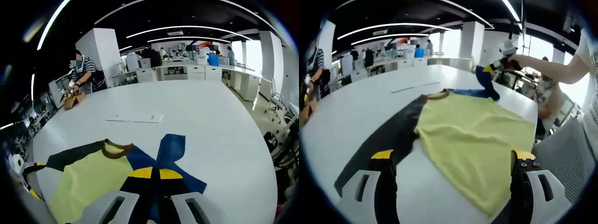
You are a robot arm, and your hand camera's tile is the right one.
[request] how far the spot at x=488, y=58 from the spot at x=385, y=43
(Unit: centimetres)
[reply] It's about 591.2 centimetres.
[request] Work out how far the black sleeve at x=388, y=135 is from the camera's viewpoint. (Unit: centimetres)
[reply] It's about 21.1 centimetres away.
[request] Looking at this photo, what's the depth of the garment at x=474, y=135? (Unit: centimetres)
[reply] It's 25.3 centimetres away.
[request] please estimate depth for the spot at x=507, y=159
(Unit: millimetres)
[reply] Maybe 193 millimetres.
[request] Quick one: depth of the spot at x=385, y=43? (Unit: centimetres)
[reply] About 384.9 centimetres.
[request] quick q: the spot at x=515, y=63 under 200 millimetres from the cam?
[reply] Nope
